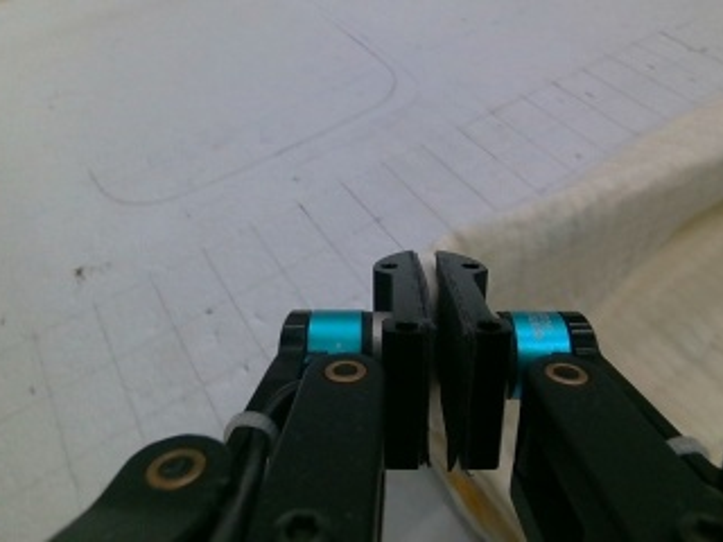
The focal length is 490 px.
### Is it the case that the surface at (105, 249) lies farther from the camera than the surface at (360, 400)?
yep

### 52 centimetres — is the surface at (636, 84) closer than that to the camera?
yep

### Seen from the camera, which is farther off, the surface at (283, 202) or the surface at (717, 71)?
the surface at (717, 71)

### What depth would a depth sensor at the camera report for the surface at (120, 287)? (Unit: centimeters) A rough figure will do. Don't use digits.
seventeen centimetres

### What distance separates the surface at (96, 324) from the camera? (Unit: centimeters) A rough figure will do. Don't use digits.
sixteen centimetres

